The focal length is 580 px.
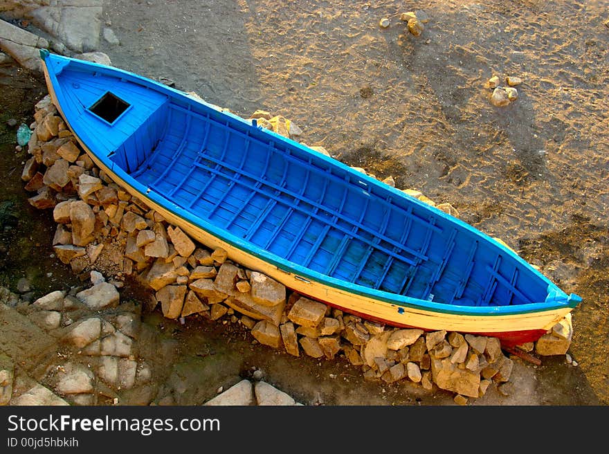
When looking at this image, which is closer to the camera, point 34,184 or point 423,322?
point 423,322

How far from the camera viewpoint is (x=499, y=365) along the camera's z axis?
1059cm

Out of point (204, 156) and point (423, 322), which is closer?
point (423, 322)

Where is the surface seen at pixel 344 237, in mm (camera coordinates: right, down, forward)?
(778, 210, 11344)

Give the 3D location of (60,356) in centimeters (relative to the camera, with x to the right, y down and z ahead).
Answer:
(-425, 226, 1009)

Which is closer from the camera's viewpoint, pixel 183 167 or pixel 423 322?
pixel 423 322

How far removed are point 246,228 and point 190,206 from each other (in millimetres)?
1215

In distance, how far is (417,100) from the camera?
14.5 m

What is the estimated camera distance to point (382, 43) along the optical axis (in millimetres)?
15398

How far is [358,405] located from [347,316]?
5.36ft

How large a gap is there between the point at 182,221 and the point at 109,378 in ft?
10.1

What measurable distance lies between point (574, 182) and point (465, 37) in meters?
4.92

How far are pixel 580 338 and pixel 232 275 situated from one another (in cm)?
693

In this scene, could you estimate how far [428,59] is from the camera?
1512 centimetres

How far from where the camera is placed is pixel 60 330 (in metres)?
10.4

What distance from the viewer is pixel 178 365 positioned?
10.8m

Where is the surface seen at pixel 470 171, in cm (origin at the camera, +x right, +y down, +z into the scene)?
(387, -130, 1352)

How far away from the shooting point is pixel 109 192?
11.5m

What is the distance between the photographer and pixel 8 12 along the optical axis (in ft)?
47.3

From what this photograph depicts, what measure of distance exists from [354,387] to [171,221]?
4.71 metres

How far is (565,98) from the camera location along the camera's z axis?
14617mm
